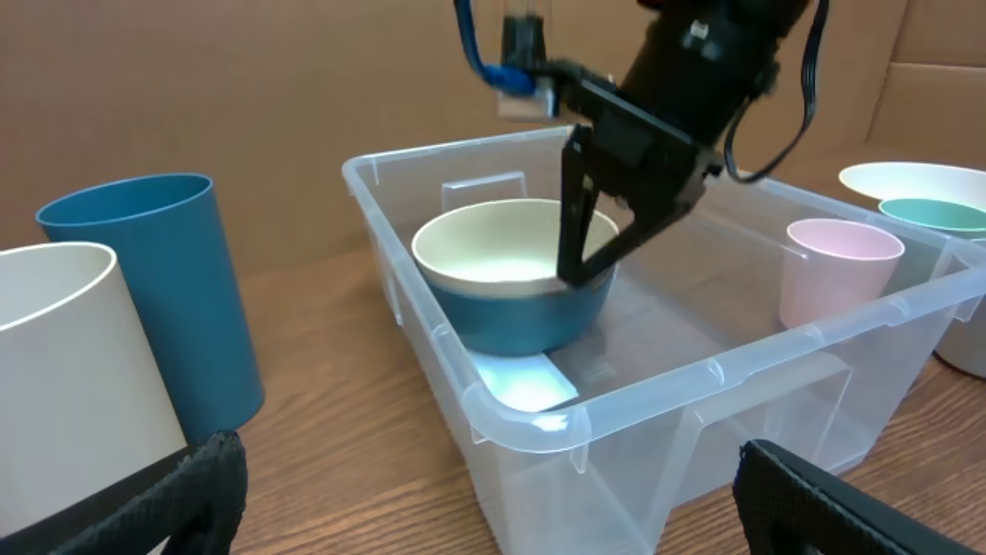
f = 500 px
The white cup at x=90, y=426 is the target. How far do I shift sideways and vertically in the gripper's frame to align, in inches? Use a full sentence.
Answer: Aligning the claw with the white cup at x=90, y=426 in gripper coordinates takes 6.7 in left and 2.9 in down.
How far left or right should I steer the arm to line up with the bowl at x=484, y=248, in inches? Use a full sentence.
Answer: Measured sideways from the fingers, the position of the bowl at x=484, y=248 is 0.4 in left.
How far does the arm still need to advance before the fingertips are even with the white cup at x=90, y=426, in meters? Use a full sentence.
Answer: Along the tool axis, the white cup at x=90, y=426 sits beyond the tool tip by 0.088 m.
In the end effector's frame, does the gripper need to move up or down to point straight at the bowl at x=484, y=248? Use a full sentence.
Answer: In the tool frame, the vertical direction toward the bowl at x=484, y=248 is down.
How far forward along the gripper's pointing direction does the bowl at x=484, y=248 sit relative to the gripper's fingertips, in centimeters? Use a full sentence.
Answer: Ignoring sideways offset, the bowl at x=484, y=248 is ahead of the fingertips along the gripper's axis by 36.2 cm.
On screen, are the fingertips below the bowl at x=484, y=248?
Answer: Yes.
